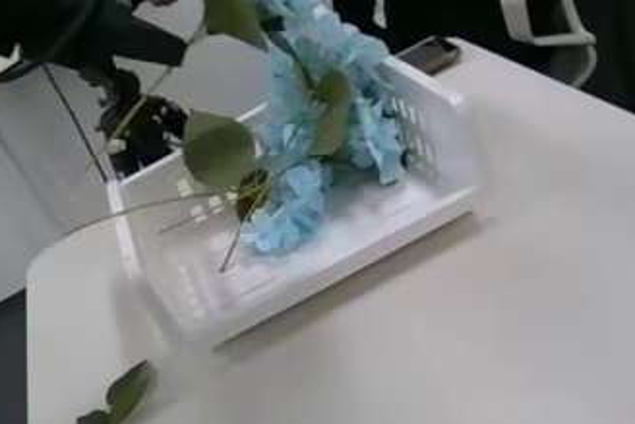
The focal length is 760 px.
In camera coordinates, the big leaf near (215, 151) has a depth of 928mm.
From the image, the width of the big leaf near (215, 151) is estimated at 88mm.
